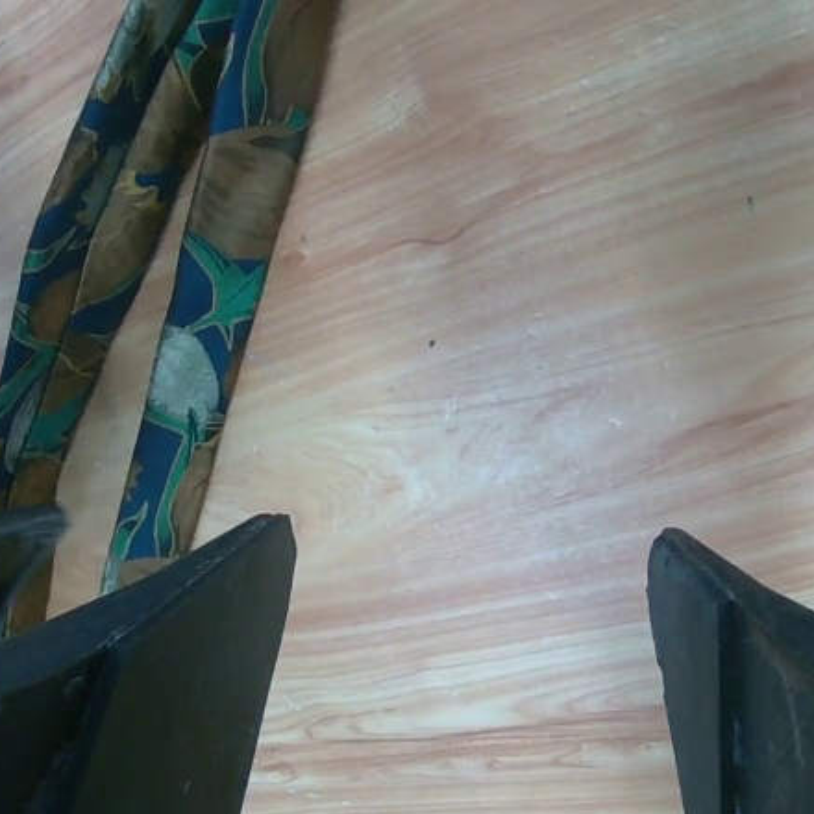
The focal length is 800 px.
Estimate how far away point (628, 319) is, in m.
0.251
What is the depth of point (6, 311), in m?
0.346
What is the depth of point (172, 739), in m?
0.097
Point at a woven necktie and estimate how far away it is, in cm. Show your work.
Pixel: (213, 65)
Edges: (28, 243), (256, 307)
Span in pixels = sqrt((256 - 28)^2 + (307 - 243)^2) = 237 px
True span ≈ 8.0 cm
Distance = focal length * true span / span in pixels = 800 * 8.0 / 237 = 27.0 cm
